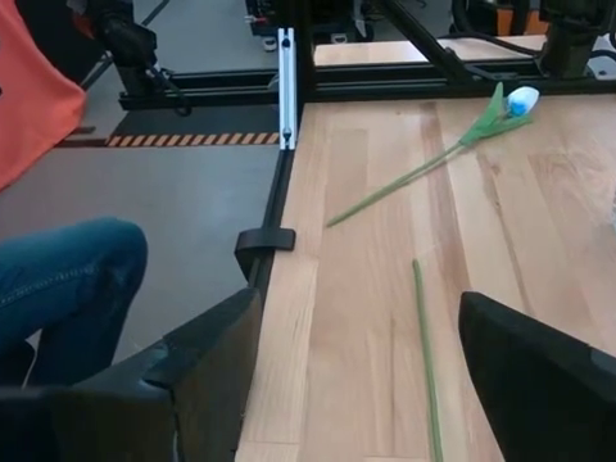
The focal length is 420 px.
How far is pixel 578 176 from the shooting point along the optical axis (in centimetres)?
44.0

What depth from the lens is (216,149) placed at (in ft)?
6.219

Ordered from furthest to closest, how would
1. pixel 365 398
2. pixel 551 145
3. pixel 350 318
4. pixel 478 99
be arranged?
pixel 478 99, pixel 551 145, pixel 350 318, pixel 365 398

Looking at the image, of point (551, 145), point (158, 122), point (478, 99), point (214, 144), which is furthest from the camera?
point (158, 122)

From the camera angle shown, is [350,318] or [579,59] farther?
[579,59]

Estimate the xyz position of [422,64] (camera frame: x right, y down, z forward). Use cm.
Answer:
(16.7, -24.0, 59.4)

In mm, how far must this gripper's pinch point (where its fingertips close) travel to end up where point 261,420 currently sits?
241

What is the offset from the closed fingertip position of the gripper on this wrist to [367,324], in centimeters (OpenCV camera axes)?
(3.6, 6.0, 24.4)

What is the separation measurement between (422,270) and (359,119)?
10.02 inches

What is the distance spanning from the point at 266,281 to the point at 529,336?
33.1 cm

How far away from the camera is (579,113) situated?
512 mm

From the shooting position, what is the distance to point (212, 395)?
2.82 inches

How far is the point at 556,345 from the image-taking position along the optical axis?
73 millimetres

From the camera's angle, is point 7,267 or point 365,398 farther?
point 7,267

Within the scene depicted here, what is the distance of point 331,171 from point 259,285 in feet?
0.563

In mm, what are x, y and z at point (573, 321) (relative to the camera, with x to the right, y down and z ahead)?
(219, 75, 331)

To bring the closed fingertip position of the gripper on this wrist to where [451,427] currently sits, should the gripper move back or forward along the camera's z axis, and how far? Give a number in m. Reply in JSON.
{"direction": "forward", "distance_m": 0.182}

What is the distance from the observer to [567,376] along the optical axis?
0.209 ft

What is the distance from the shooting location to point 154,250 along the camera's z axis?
152.5 centimetres

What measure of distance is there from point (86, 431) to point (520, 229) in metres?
0.429

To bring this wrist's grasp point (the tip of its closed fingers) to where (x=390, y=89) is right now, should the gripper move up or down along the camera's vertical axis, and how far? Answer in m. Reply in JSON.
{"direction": "up", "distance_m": 0.215}

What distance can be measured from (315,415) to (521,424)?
10.06 inches

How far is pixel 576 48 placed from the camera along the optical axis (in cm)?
50.9

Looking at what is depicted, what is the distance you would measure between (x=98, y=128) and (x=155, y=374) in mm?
2387

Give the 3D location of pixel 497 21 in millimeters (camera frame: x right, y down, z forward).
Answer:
(816, -904, 1747)

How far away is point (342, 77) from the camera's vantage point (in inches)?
23.71

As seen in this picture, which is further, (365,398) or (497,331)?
(365,398)
